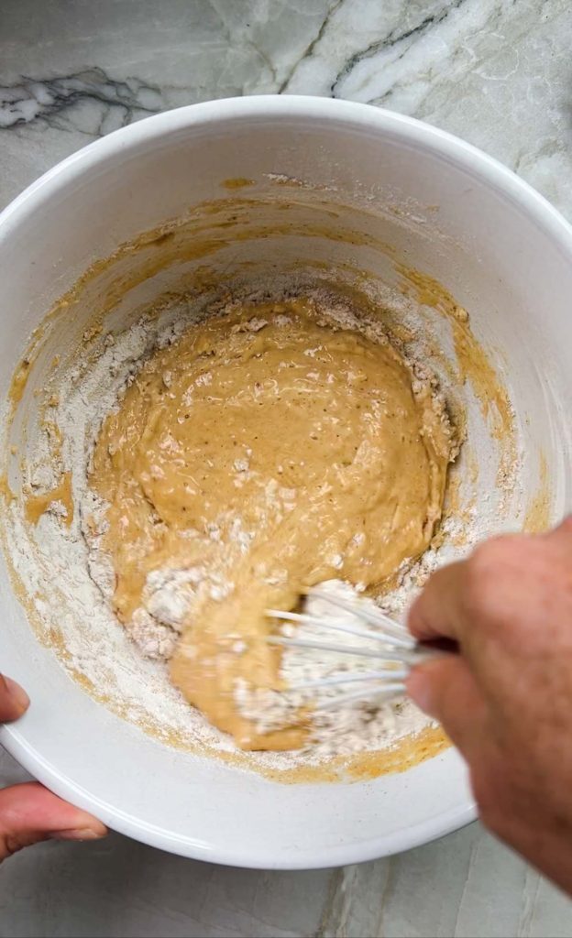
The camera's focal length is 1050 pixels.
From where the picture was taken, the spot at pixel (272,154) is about 42.5 cm away.
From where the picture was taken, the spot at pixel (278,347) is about 52.6 cm away.
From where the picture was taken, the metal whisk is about 45.7 cm away.
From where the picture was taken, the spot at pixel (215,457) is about 51.6 cm away.
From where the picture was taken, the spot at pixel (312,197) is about 45.3 cm away.
